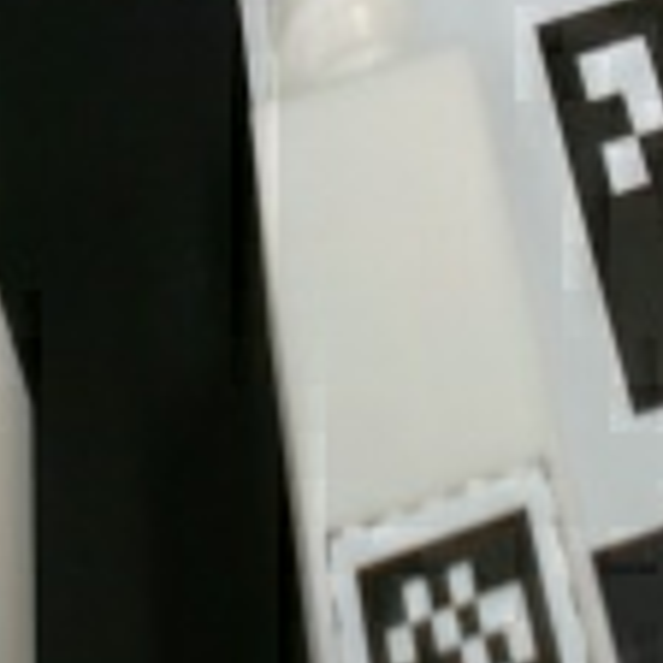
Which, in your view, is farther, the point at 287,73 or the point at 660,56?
the point at 660,56

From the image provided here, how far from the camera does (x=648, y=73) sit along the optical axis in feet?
0.538

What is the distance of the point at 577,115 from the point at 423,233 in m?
0.056

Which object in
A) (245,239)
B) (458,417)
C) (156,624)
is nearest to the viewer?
(458,417)

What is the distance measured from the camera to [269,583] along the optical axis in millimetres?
134

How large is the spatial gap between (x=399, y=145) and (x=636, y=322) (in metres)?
0.048

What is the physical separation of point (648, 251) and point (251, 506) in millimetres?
68

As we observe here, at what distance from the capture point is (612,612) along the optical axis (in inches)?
5.14

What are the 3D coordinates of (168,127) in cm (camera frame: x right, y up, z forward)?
(-2.9, 2.0, 16.5)

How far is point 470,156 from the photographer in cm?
12.0

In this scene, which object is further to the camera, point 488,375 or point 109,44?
point 109,44

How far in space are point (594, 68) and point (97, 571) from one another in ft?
0.317

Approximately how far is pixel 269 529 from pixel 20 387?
0.039m

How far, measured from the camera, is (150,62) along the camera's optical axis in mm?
170

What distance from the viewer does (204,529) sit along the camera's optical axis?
13.8 centimetres

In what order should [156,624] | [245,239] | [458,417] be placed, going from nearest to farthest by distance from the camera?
1. [458,417]
2. [156,624]
3. [245,239]

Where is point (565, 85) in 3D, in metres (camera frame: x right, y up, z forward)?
(0.041, 0.024, 0.164)

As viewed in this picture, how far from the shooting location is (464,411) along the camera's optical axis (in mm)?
108

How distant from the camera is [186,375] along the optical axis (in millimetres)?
147

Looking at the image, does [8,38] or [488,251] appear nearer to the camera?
[488,251]

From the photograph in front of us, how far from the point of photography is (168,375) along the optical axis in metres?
0.147

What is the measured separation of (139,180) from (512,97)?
6.5 centimetres

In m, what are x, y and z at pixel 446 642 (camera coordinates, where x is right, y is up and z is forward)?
(0.012, -0.019, 0.099)
